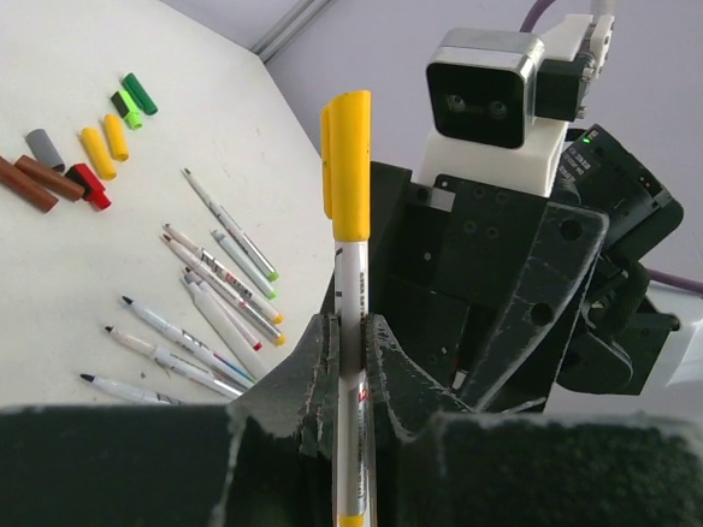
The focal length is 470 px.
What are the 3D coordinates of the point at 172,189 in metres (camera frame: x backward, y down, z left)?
(-0.420, -0.066, 0.159)

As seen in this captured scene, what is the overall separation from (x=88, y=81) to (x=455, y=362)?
39.8cm

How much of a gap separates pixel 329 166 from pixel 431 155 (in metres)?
0.094

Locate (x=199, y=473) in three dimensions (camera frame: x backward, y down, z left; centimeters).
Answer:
(-3.3, 1.5, 1.1)

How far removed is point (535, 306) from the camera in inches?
6.64

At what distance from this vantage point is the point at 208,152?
506mm

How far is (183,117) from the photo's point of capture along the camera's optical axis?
506mm

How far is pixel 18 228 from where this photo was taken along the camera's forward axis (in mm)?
280

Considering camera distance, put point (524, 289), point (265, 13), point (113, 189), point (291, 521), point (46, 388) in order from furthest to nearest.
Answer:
point (265, 13), point (113, 189), point (46, 388), point (524, 289), point (291, 521)

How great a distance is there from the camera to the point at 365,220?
5.43 inches

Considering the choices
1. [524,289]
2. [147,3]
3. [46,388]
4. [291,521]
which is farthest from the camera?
[147,3]

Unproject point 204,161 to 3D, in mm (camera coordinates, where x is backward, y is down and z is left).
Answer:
(-488, -105, 152)

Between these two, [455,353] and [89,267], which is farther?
[89,267]

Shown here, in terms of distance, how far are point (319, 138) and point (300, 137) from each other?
0.207 ft

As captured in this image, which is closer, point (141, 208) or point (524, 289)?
point (524, 289)

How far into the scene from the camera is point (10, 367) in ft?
0.767

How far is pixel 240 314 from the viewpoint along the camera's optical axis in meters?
0.397

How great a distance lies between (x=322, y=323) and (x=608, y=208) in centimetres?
17.7

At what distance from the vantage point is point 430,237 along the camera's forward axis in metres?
0.206

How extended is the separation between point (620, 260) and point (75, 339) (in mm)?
310

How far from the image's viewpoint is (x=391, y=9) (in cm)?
77.1

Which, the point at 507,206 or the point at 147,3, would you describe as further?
the point at 147,3

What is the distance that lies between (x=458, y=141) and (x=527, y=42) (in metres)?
0.049
